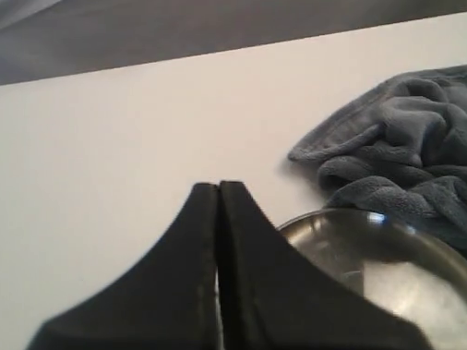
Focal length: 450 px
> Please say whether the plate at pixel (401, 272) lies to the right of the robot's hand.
yes
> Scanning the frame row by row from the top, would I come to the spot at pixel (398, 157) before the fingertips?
yes
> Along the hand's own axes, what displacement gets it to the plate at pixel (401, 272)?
right: 18.5 cm / down: 23.9 cm / forward: 27.3 cm
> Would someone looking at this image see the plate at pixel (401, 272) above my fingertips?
no
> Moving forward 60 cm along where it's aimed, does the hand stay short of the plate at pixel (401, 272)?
no
